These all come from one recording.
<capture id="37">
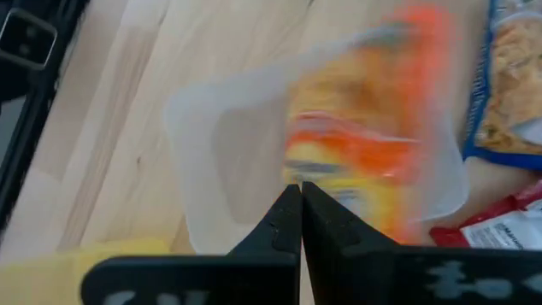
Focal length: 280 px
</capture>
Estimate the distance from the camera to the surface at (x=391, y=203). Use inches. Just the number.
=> 8.8
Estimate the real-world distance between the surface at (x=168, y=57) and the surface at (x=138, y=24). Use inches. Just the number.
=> 2.1
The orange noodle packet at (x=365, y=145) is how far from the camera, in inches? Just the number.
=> 8.9
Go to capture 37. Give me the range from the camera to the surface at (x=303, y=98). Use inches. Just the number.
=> 9.8
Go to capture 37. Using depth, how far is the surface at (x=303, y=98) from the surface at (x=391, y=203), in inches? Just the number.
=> 4.6
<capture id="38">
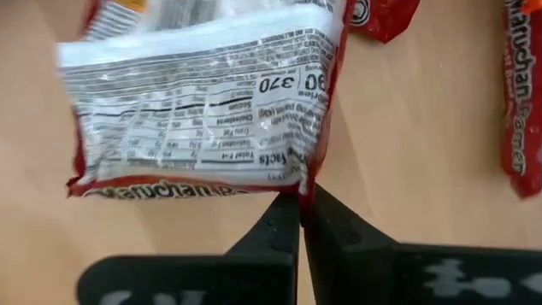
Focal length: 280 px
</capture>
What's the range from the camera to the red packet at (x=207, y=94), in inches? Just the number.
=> 5.3
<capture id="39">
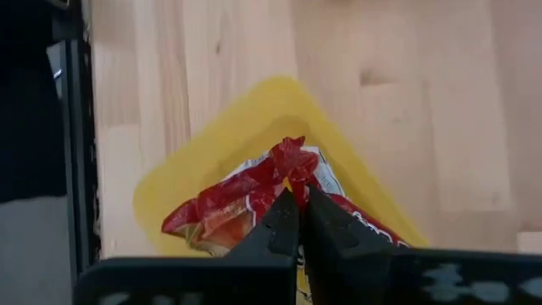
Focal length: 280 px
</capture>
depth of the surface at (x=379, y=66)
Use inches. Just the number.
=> 8.3
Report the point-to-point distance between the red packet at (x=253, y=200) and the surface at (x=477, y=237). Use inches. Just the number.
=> 7.2
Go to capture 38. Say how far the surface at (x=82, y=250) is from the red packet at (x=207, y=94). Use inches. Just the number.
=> 5.4
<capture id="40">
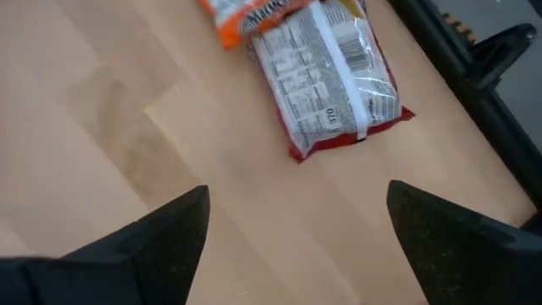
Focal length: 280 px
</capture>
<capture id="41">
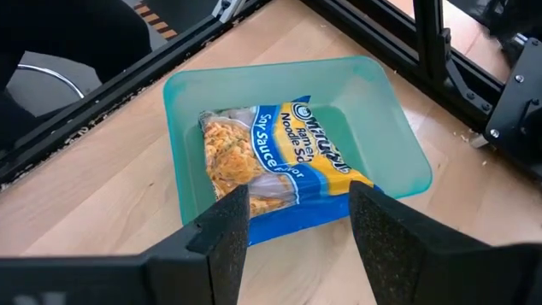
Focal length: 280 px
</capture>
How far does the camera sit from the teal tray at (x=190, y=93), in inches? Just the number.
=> 10.2
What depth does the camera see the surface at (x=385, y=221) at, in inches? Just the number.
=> 3.0
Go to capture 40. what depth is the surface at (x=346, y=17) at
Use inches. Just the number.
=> 9.1
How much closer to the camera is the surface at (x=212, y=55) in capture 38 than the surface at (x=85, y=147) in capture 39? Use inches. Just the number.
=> 4.5
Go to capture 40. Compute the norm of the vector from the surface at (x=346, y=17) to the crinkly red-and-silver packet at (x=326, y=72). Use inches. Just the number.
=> 2.0
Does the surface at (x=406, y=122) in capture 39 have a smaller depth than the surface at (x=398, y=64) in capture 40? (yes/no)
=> yes
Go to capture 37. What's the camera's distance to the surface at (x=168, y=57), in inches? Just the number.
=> 11.1
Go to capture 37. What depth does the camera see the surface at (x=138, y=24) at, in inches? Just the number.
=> 11.4
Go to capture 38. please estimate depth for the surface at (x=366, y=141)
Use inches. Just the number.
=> 7.0
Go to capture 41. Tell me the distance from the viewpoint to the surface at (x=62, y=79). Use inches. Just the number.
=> 33.3
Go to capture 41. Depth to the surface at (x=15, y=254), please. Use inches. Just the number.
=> 7.7
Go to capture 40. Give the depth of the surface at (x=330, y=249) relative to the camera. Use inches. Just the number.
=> 10.2
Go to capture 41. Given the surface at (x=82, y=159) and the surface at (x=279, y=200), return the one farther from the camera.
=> surface at (x=82, y=159)
